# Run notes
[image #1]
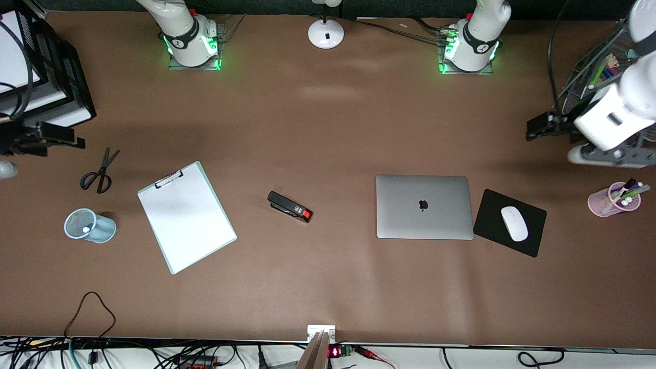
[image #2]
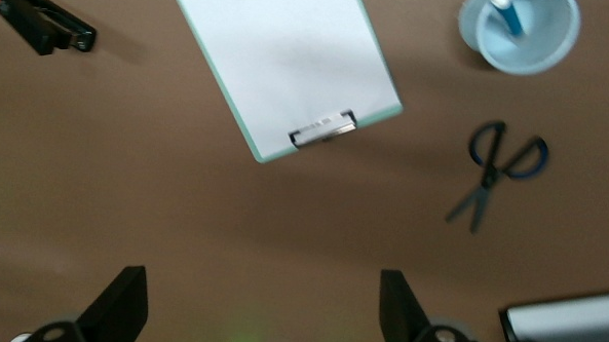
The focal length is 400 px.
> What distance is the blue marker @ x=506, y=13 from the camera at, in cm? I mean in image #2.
roughly 38.7 cm
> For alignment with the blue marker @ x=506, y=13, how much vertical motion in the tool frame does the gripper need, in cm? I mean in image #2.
15.1 cm up
